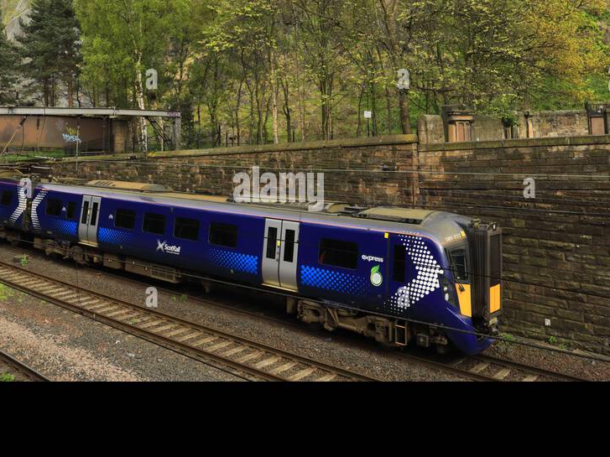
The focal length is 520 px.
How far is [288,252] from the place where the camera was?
12128 millimetres

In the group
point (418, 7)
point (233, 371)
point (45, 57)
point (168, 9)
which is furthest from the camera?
point (45, 57)

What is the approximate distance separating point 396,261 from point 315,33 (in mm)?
17155

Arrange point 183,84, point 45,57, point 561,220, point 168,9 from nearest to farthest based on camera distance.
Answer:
point 561,220 < point 168,9 < point 183,84 < point 45,57

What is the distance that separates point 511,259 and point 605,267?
7.19 feet

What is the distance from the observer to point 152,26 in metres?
28.6

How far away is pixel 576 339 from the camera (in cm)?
1288

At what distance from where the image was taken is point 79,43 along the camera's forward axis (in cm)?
4843

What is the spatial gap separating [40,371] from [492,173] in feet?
38.8

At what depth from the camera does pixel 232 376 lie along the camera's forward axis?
384 inches

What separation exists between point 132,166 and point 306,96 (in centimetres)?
1380

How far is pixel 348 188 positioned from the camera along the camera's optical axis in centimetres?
1739

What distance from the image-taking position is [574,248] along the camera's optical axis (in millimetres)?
13002

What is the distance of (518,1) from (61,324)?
20.4 m

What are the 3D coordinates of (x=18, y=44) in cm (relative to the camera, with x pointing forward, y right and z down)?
(7570, -4278, -2749)

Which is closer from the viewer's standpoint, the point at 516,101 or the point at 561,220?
the point at 561,220

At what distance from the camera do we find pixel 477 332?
1057cm

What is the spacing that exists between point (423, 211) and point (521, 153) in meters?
4.19

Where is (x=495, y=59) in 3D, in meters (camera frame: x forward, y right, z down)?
(21.10, 7.51, -6.68)

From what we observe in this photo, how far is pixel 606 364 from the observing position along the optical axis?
37.4ft

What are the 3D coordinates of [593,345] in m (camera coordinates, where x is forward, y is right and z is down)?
(12.61, 6.74, 2.73)

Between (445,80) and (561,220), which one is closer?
(561,220)

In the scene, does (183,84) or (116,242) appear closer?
(116,242)
